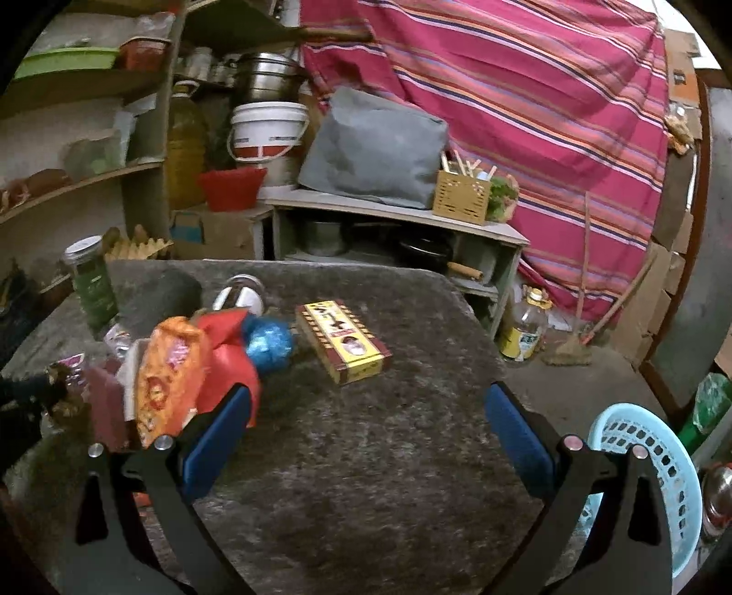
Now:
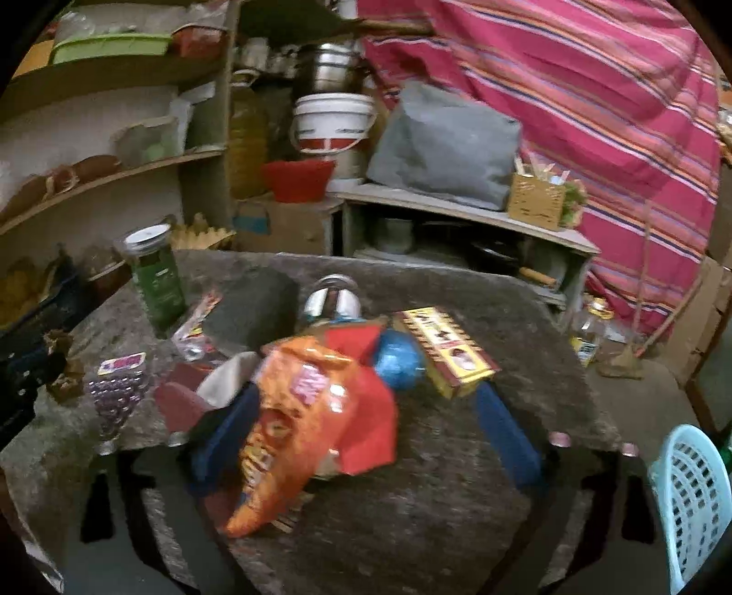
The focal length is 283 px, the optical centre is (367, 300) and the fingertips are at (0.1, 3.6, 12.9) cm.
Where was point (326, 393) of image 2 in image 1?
[188, 360]
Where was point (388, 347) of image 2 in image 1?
[258, 330]
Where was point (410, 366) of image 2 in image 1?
[278, 347]
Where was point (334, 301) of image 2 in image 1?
[235, 297]
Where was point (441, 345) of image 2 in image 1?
[334, 334]
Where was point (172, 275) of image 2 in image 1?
[104, 281]
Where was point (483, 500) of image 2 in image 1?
[367, 478]
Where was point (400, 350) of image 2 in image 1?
[268, 333]
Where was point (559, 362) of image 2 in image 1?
[466, 348]
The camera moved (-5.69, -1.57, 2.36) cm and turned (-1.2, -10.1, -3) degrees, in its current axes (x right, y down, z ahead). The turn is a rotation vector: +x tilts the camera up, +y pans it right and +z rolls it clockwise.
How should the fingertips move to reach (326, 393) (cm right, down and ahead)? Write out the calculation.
In image 1: (188, 360)
Lens distortion: too large to triangulate
Estimated depth ≈ 12.1 cm
Right of the camera ≈ -1.8 cm
Down from the camera ≈ 4.2 cm
From the fingertips = (right, down, depth) − fingertips = (-1.8, 4.2, 12.1) − (0.1, 3.6, 12.9) = (-1.9, 0.6, -0.8) cm
Between the fingers? yes
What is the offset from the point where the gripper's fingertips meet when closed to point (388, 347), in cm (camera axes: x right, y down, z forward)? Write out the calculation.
In image 1: (258, 330)
Lens distortion: too large to triangulate
Estimated depth ≈ 17.8 cm
Right of the camera = (x − centre x) × depth ÷ focal length = (388 − 367) × 17.8 ÷ 283 = 1.3 cm
Down from the camera = (y − centre y) × depth ÷ focal length = (347 − 300) × 17.8 ÷ 283 = 3.0 cm
From the fingertips = (right, down, depth) − fingertips = (1.3, 3.0, 17.8) − (0.1, 3.6, 12.9) = (1.2, -0.6, 4.9) cm
Between the fingers? no
